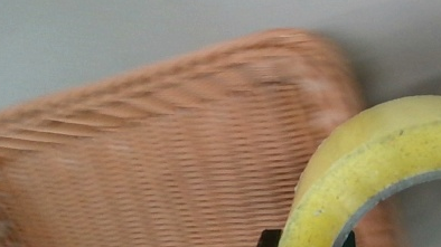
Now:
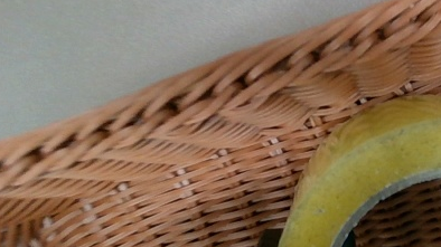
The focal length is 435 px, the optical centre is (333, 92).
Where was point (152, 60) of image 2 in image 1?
[48, 83]
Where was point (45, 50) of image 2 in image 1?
out of view
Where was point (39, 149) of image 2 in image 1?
out of view
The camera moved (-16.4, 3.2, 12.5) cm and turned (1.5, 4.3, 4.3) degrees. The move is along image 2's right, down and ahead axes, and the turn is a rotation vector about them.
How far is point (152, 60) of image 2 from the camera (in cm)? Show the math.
In image 1: (48, 83)
Lens distortion: small
Corrected for the turn = (48, 83) rotated by (-1.5, -4.3, -4.3) degrees = (-1, 118)
Shift in x = -1 - 152 = -153 px
Pixels from centre = -1 - 333 = -334 px
Depth = (focal length * move right - pixels from centre * move ahead) / shift = (435 * (-16.4) - (-334) * 12.5) / (-153) = (-7134 - (-4175)) / (-153) = -2959 / (-153) = 19.3 cm
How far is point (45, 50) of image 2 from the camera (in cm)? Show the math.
In image 1: out of view, so can't triangulate
Depth by eye ~ 18.4 cm
